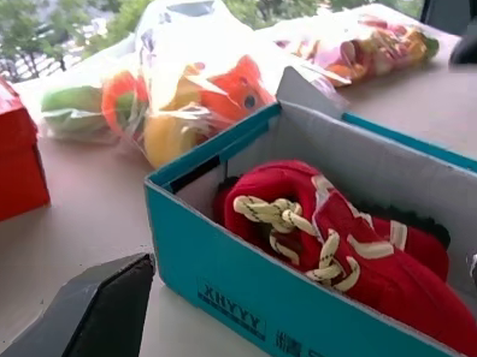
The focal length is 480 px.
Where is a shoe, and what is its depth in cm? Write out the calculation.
Position in the image: (283, 207)
Opposite edges: (238, 180), (474, 320)
Span in pixels = sqrt((474 - 238)^2 + (320 - 180)^2) = 274 px
True span ≈ 14.5 cm
Depth = focal length * true span / span in pixels = 480 * 14.5 / 274 = 25.4 cm
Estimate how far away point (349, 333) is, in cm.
21.5
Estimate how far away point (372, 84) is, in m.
0.568
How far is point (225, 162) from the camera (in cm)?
30.1
